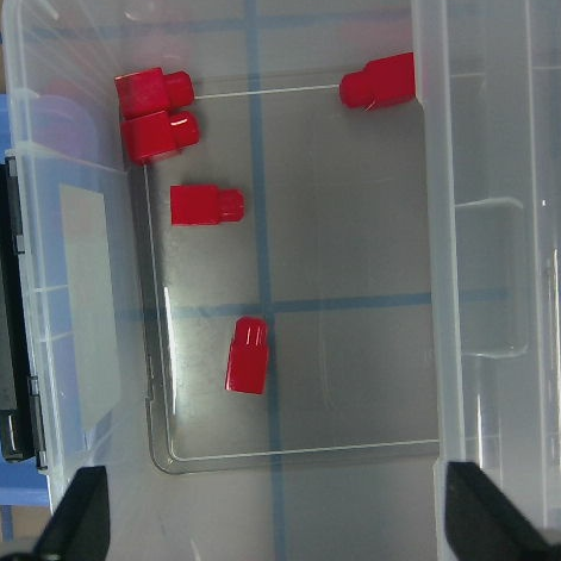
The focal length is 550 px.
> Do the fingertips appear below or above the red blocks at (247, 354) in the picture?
below
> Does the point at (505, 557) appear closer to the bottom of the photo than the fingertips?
yes
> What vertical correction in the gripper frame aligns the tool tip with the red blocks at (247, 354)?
down: 3.5 cm
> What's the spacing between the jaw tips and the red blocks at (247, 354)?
approximately 27.7 cm
